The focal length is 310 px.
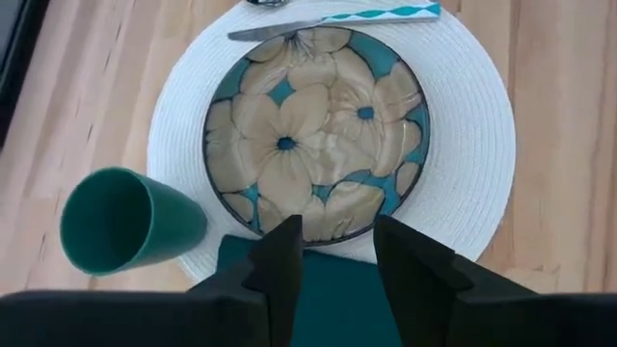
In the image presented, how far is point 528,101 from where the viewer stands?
0.284 meters

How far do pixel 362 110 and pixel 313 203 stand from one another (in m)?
0.101

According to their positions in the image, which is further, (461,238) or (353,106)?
(353,106)

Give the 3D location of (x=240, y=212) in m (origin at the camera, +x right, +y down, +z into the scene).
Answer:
(-0.065, 0.033, 0.288)

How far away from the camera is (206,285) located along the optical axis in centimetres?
6.1

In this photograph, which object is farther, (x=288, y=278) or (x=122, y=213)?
(x=122, y=213)

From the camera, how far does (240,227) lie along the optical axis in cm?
30.8

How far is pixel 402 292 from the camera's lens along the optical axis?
0.270 ft

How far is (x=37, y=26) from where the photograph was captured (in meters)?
0.424

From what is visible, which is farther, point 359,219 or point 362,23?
point 362,23

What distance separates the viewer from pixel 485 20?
30.7cm

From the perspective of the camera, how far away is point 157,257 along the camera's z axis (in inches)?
9.52

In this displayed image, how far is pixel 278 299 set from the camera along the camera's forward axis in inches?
2.55

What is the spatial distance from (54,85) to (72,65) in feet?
0.114

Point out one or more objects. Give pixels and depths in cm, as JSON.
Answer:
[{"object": "white mat", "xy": [482, 136], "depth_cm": 28.3}]

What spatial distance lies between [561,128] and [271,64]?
0.910 feet

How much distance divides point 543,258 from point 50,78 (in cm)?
58.5

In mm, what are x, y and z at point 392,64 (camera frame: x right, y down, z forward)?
(76, -104, 288)
